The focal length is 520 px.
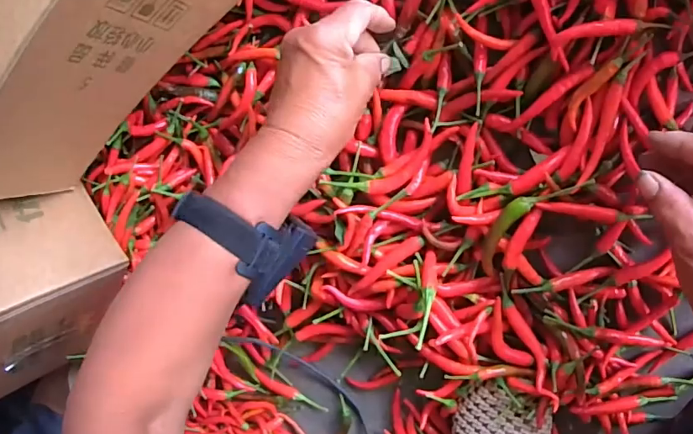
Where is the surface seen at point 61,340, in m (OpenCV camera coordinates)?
(-0.280, 0.115, 0.435)

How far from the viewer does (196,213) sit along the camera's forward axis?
0.313 meters

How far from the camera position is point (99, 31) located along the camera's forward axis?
30.8cm

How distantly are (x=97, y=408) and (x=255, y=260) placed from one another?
134mm

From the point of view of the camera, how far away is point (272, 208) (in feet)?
1.057

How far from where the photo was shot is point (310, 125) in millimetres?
324

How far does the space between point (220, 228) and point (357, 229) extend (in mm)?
141

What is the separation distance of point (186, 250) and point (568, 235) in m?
0.296

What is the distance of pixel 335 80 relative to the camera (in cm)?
32.4

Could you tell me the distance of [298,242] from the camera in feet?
1.208

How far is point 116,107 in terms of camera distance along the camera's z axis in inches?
16.30

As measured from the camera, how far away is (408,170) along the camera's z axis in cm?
40.9

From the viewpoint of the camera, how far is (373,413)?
529 millimetres

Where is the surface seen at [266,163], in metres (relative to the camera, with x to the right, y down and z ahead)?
(-0.050, -0.033, 0.316)

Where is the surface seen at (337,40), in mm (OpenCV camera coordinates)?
(-8, -113, 322)
